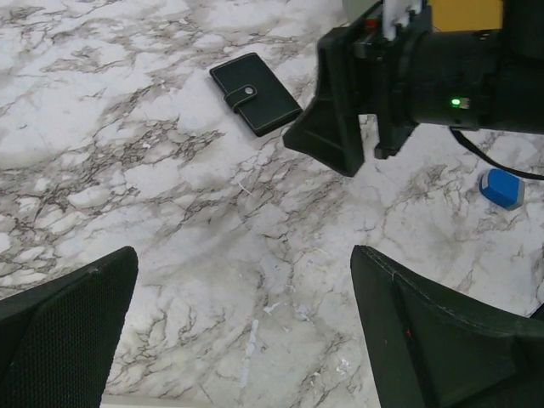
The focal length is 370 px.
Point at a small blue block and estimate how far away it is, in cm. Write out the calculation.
Location: (502, 186)
Opposite edges: (481, 178), (523, 198)
Apparent size = √((523 - 481)² + (198 - 178)²) = 47 px
True size ≈ 5.9 cm
Depth = focal length × true size / apparent size = 370 × 5.9 / 47 = 46.4 cm
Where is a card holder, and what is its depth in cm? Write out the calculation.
Location: (257, 97)
Opposite edges: (228, 61), (280, 126)
Apparent size = √((280 - 228)² + (126 - 61)²) = 83 px
True size ≈ 10.9 cm
Depth = focal length × true size / apparent size = 370 × 10.9 / 83 = 48.6 cm
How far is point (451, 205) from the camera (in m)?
0.479
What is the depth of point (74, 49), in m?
0.440
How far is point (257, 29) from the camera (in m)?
0.525
